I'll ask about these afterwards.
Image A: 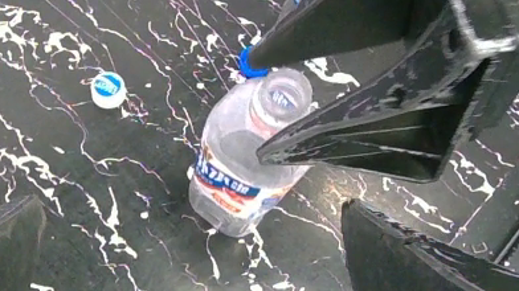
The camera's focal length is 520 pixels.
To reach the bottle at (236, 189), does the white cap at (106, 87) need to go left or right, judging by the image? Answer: right
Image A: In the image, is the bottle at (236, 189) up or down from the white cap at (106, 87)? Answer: down
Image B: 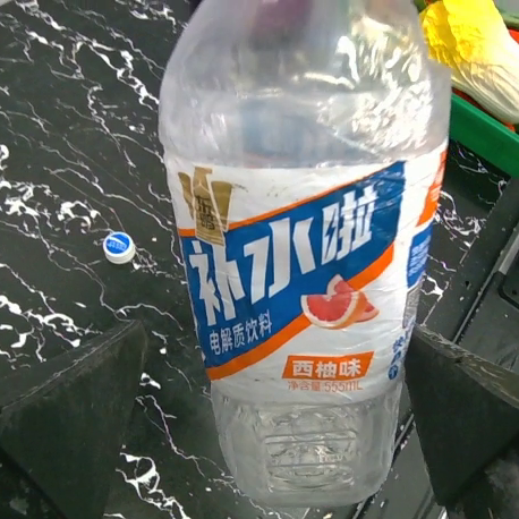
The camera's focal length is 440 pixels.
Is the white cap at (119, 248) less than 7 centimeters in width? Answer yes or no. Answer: Yes.
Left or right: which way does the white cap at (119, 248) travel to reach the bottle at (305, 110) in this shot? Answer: right
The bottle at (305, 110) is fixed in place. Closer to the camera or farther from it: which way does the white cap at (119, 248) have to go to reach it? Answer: closer
